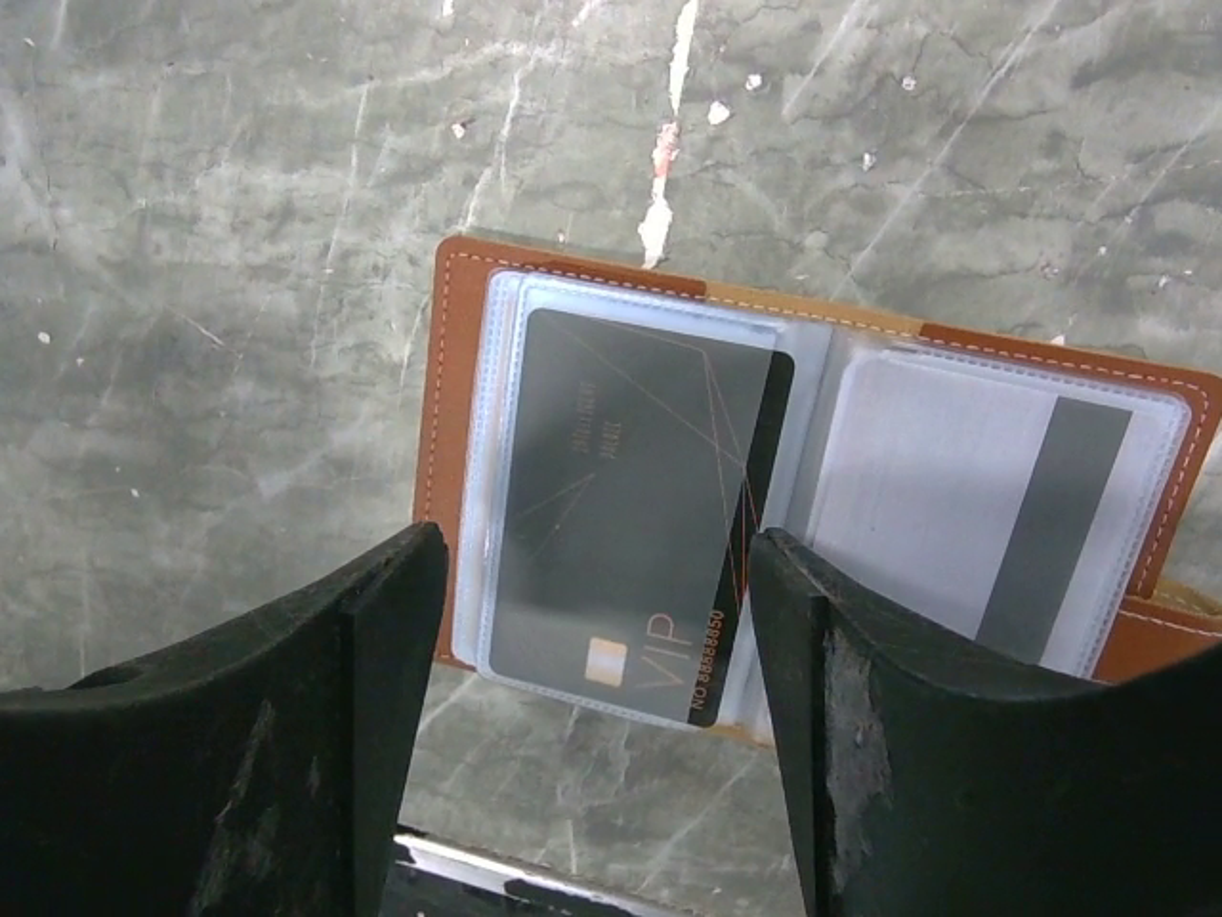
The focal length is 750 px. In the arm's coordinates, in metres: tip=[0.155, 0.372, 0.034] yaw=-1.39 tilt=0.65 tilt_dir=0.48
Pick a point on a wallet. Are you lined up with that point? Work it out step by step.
Wallet: at (625, 419)
Going straight down, the gripper lands at: (622, 518)
Offset right in the picture: about 0.001 m
Offset up in the picture: about 0.022 m
Picture right, in the arm's axes = (cos(yaw), sin(yaw)) = (cos(-1.39), sin(-1.39)) = (0.180, -0.984)
Picture up, in the arm's axes = (-sin(yaw), cos(yaw)) = (0.984, 0.180)
Move = offset right * picture right + offset up * picture up = 0.001 * (0.180, -0.984) + 0.022 * (0.984, 0.180) = (0.022, 0.003) m
Goal = tip + move = (0.155, 0.372) + (0.022, 0.003) = (0.177, 0.375) m
Length of the move = sqrt(0.022^2 + 0.003^2) = 0.022 m
Lined up (within 0.02 m)? 0.022 >= 0.02, so no
